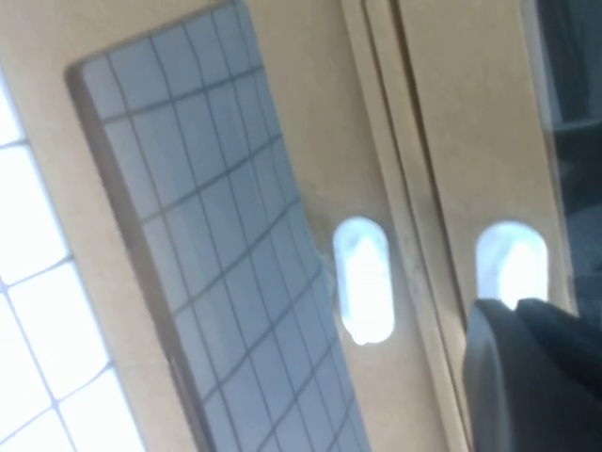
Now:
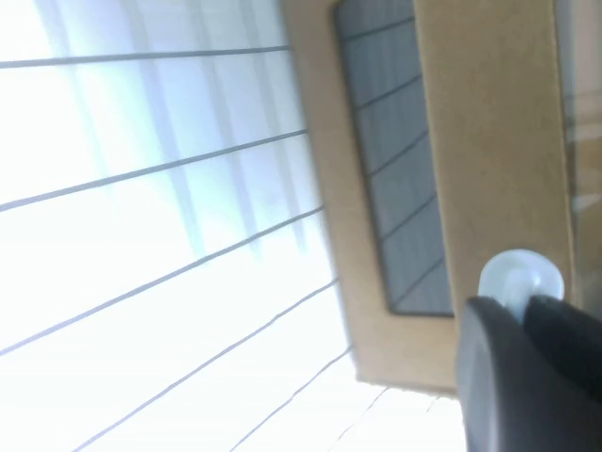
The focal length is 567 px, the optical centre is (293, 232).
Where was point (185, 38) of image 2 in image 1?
out of view
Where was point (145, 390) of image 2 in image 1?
out of view
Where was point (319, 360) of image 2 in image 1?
out of view
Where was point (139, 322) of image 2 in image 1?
out of view
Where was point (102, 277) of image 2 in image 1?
out of view
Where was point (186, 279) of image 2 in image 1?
out of view
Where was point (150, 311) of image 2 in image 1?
out of view
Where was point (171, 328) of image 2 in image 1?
out of view
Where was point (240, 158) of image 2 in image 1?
out of view
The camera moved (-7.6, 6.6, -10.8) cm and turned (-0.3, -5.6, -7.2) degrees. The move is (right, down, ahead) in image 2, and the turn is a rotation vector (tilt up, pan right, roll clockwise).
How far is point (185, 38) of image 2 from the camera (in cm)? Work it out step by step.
Match in image 1: out of view, so can't triangulate
Depth: about 28.1 cm
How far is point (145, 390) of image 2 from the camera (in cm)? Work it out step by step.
Match in image 1: out of view, so can't triangulate
Depth: about 25.1 cm
